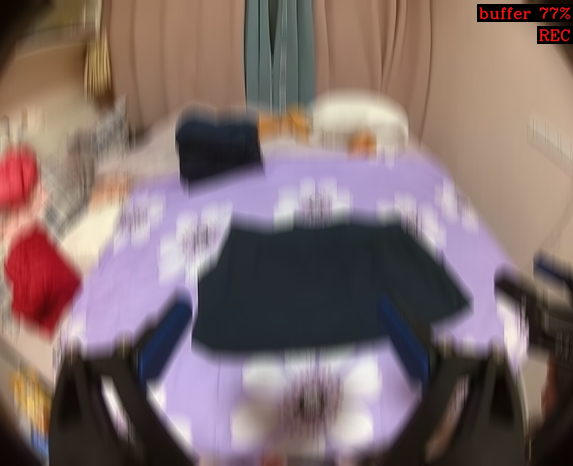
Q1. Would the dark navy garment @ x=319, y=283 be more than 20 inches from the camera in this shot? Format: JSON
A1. {"result": false}

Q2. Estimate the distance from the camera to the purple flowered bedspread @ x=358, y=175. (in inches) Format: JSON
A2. {"result_in": 29}

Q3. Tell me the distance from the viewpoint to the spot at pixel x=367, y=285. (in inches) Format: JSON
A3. {"result_in": 16}

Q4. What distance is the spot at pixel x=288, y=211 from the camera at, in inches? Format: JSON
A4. {"result_in": 24}

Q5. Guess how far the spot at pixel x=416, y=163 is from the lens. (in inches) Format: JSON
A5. {"result_in": 30}

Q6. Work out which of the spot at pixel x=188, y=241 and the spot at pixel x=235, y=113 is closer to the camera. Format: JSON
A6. {"result": "spot at pixel x=188, y=241"}

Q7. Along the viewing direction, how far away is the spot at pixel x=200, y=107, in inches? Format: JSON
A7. {"result_in": 46}

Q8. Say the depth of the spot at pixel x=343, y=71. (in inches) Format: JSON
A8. {"result_in": 42}

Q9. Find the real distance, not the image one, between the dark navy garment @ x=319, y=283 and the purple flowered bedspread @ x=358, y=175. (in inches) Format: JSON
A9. {"result_in": 19}

